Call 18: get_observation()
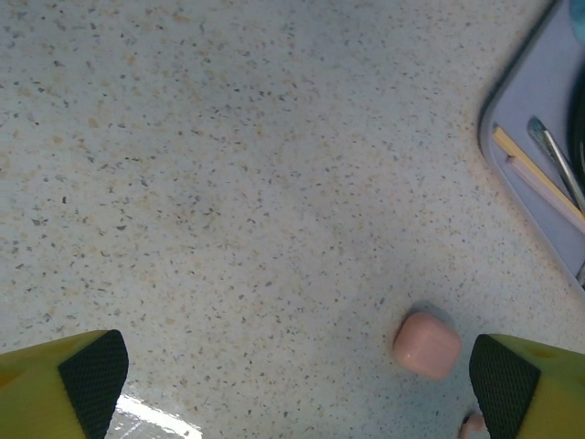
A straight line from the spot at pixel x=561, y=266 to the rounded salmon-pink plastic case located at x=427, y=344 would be 0.19 m long.
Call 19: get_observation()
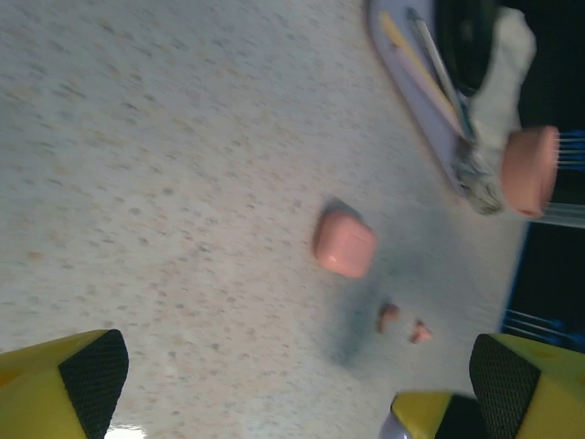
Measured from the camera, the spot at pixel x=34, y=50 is 0.13 m away.
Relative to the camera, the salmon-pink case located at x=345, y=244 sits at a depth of 0.26 m.
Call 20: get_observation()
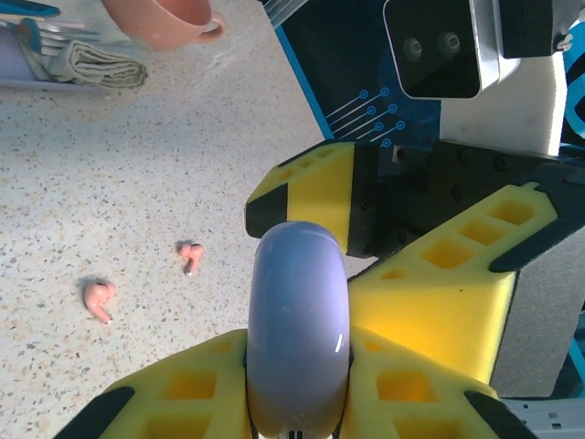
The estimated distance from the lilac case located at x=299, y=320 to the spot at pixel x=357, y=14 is 0.77 m.
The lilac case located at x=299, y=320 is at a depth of 0.06 m.
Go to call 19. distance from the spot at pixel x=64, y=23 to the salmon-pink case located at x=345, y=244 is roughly 0.20 m
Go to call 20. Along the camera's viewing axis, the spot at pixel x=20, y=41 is 0.29 m out.
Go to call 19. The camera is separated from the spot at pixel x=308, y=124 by 0.24 m.
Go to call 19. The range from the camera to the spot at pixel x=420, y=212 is 0.39 m.
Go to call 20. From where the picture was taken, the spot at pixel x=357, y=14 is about 0.70 m away.
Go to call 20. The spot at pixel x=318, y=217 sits 0.17 m from the camera.
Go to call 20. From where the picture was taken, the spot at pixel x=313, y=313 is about 0.06 m away.
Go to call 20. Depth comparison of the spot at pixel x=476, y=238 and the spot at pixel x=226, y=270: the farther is the spot at pixel x=226, y=270.
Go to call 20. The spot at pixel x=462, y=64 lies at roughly 0.13 m from the camera.
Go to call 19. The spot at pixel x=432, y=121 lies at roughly 0.37 m from the camera.
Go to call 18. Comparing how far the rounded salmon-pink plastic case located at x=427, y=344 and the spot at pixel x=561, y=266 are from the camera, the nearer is the rounded salmon-pink plastic case located at x=427, y=344.
